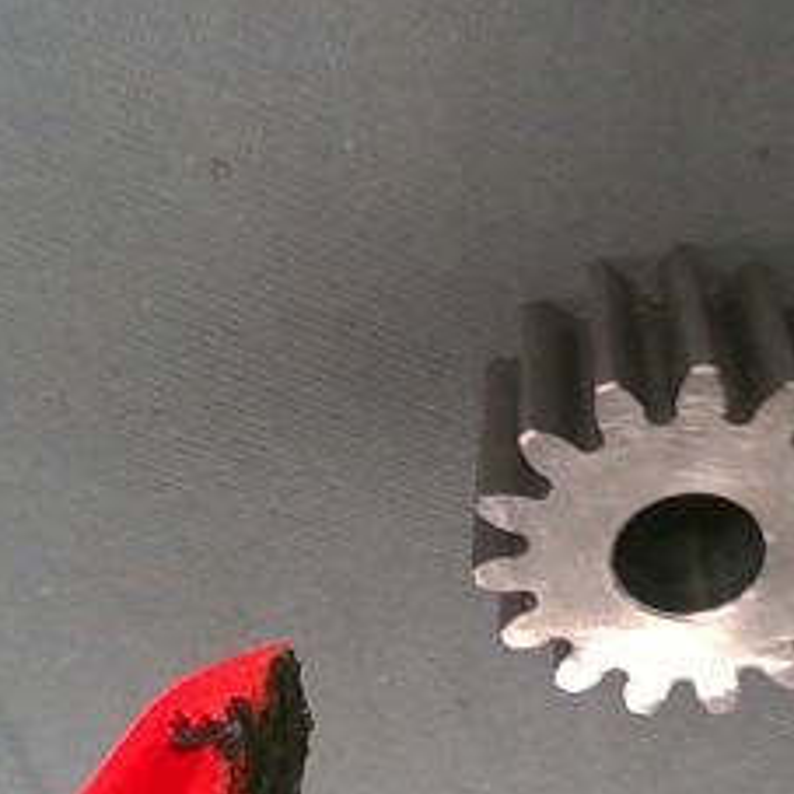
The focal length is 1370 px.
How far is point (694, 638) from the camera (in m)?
0.141
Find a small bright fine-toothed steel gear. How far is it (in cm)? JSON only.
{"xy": [694, 501], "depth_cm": 14.2}
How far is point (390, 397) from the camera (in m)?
0.156
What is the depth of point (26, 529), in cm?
16.4
